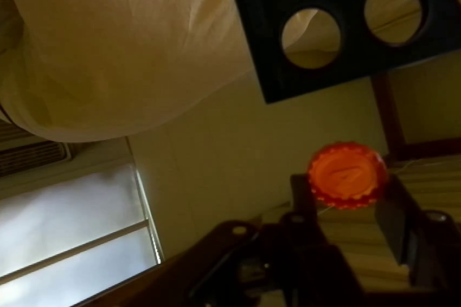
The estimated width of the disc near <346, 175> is 3.2 cm.
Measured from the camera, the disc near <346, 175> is 15.8 cm away.
